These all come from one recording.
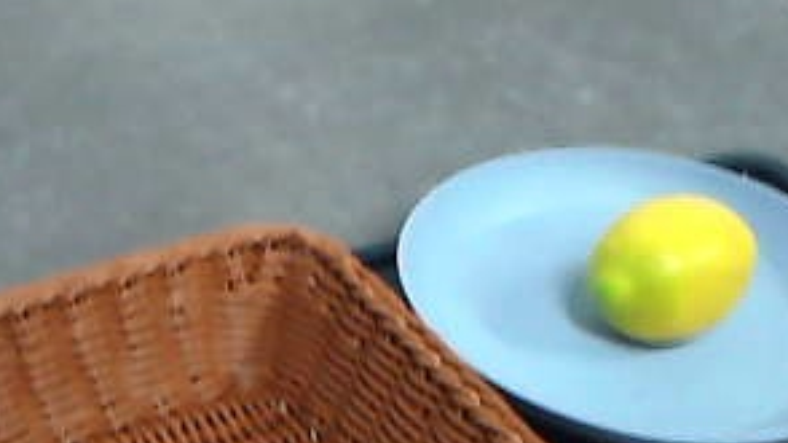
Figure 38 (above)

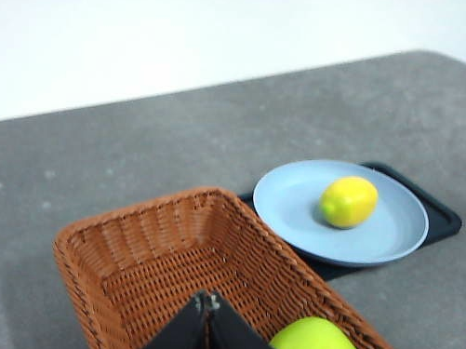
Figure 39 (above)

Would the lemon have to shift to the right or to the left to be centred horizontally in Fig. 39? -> Left.
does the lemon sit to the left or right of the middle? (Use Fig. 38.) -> Right.
